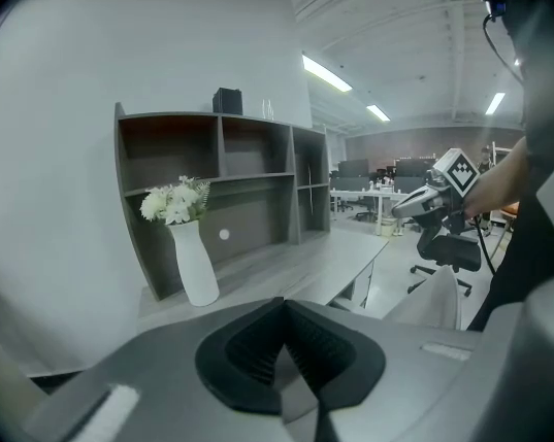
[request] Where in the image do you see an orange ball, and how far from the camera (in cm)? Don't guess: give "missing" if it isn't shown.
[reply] missing
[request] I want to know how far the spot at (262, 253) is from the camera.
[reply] 70.1cm
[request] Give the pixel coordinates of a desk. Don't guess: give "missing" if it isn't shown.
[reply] (303, 263)
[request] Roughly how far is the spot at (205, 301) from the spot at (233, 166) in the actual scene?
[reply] 52.4cm
